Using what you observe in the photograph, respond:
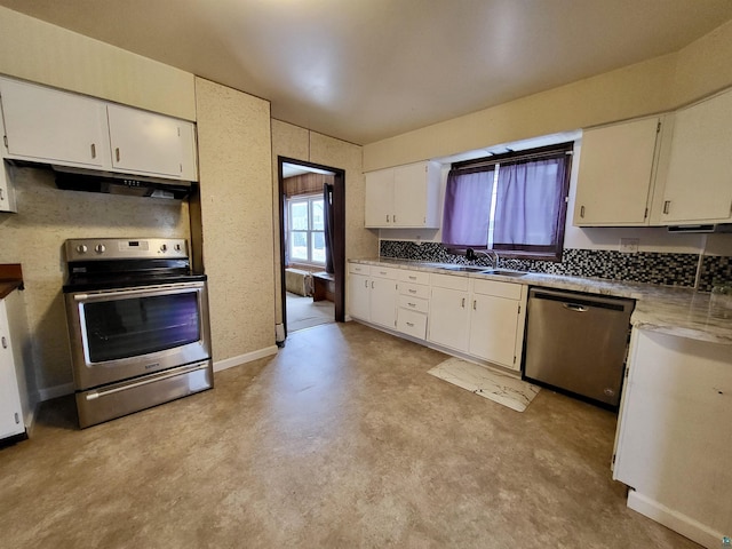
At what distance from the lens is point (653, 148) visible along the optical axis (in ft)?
6.84

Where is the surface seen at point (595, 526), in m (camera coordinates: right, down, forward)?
(1.05, 1.15, 1.32)

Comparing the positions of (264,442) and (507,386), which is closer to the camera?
(264,442)

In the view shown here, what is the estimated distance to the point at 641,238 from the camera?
238 centimetres

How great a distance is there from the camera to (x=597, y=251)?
2.59 m

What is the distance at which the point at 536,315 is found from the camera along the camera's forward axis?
2447 millimetres

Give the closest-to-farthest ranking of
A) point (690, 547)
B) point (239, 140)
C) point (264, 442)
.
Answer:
point (690, 547) < point (264, 442) < point (239, 140)

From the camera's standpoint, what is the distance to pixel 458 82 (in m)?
2.39

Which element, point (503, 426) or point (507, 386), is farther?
point (507, 386)

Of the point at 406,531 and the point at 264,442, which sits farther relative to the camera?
the point at 264,442

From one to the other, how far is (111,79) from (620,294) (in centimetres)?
389

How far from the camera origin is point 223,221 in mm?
2639

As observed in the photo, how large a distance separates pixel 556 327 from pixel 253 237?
9.26 feet

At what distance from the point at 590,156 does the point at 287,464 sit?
3.14m

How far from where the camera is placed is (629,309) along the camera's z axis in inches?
79.5

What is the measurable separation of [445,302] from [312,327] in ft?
6.18

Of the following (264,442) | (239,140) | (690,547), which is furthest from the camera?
(239,140)

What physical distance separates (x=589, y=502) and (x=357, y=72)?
3074mm

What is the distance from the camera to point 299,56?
2.07m

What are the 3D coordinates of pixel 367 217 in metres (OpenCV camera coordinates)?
(0.03, -0.83, 4.24)

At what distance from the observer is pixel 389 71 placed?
2238 millimetres

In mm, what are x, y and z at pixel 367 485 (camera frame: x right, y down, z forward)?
(9, 1104, 1514)

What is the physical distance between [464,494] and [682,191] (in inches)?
92.3
